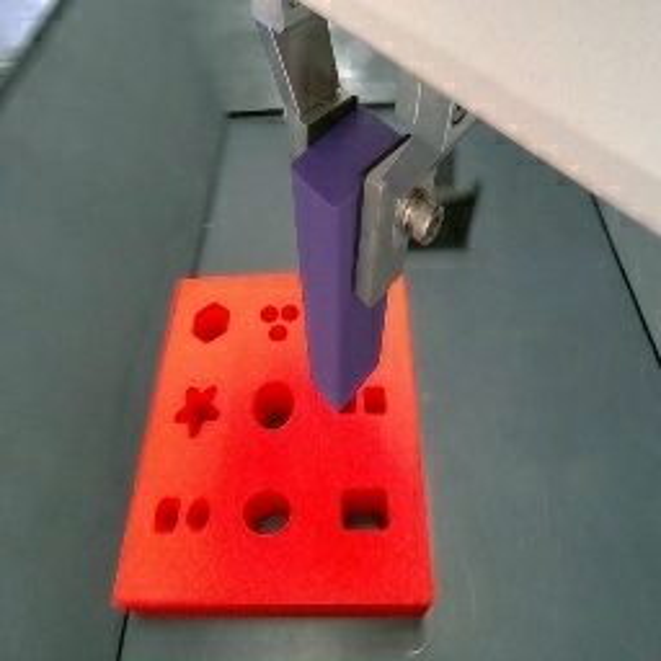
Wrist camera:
Prompt: Is the point at (24,163) more remote from the camera than the point at (460,602)? Reply YES or NO.
Response: YES

Prompt: Check whether the distance from the camera to the point at (272,553) is below 19 cm. Reply YES or NO.
Response: NO

Prompt: Is distance camera to the point at (355,207) smaller than 6 cm? Reply YES or NO.
Response: NO

